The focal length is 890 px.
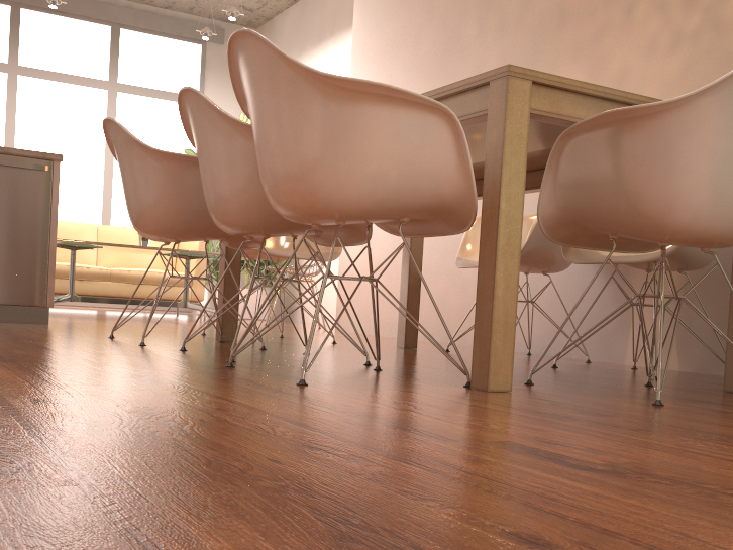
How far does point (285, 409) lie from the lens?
62.5 inches

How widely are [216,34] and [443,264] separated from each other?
525cm

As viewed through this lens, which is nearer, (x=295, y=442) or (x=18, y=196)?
(x=295, y=442)

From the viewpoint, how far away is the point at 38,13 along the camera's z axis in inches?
378

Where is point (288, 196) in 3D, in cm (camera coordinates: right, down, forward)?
(-20, -20, 228)

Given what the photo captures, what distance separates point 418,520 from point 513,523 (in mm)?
89

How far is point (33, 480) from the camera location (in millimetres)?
871

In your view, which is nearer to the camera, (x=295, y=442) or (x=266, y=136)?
(x=295, y=442)

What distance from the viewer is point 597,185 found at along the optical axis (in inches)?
92.6

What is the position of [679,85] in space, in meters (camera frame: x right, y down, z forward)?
(1.39, -0.84, 4.00)

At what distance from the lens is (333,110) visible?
2153 millimetres

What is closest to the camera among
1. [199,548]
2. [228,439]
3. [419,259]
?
[199,548]

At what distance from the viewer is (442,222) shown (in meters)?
2.42

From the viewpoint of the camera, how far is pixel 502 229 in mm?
2222

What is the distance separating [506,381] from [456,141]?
2.01 ft

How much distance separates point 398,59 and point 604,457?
531 cm

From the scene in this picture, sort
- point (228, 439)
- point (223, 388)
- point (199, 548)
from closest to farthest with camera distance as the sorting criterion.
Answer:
1. point (199, 548)
2. point (228, 439)
3. point (223, 388)

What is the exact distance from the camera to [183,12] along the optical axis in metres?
10.3

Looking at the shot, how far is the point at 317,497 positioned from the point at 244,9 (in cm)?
983

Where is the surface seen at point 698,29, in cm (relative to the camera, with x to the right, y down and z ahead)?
(144, -106, 393)

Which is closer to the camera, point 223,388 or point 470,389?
point 223,388

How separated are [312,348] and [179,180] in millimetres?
947

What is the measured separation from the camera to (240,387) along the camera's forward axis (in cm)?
195
